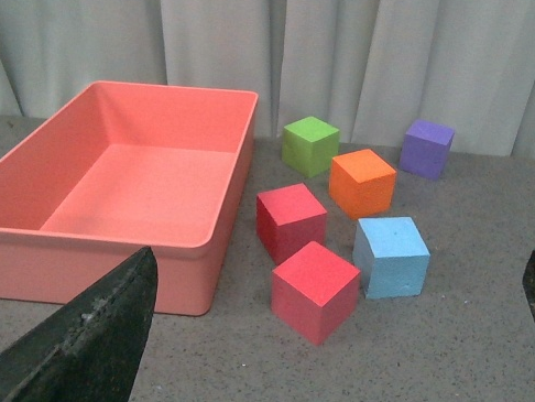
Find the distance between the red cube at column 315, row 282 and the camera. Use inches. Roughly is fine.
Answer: 16 inches
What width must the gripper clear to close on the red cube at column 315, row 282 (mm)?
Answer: 83 millimeters
